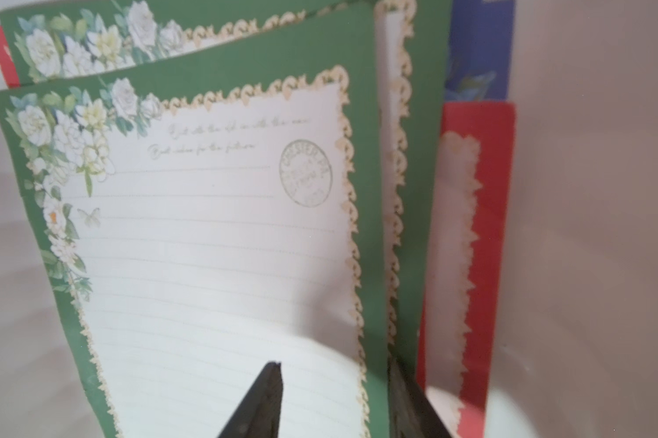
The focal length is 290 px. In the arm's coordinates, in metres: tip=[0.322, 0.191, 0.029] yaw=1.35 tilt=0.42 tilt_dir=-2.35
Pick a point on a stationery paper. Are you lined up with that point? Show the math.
Stationery paper: pixel (197, 167)
Where the gripper would land: (351, 351)
Error right in the picture ≈ -0.055 m
Error up in the picture ≈ 0.061 m
Picture right, in the arm's axes = (cos(yaw), sin(yaw)) = (cos(1.35), sin(1.35)) = (0.219, 0.976)
Picture up, in the arm's axes = (-sin(yaw), cos(yaw)) = (-0.976, 0.219)
Move = error right × picture right + error up × picture up = -0.055 × (0.219, 0.976) + 0.061 × (-0.976, 0.219) = (-0.072, -0.040) m
New position = tip + move = (0.322, 0.191) + (-0.072, -0.040) = (0.250, 0.151) m
Length of the move = √((-0.072)² + (-0.040)²) = 0.082 m
Lined up (within 0.02 m)? 0.082 ≥ 0.02, so no
